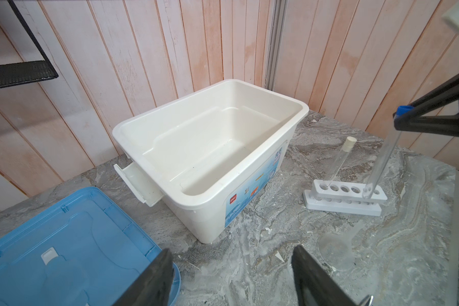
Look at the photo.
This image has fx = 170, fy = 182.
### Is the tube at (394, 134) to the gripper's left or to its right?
right

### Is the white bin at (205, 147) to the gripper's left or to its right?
left

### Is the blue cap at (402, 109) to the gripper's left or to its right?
right

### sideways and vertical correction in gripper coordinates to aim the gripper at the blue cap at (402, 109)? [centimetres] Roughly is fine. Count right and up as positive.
23, 4

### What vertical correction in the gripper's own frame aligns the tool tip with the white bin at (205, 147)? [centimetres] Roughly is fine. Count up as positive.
-10

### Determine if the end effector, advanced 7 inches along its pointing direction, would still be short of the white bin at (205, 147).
Yes

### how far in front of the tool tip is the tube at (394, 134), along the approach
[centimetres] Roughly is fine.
17

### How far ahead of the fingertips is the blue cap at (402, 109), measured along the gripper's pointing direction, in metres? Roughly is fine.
0.17

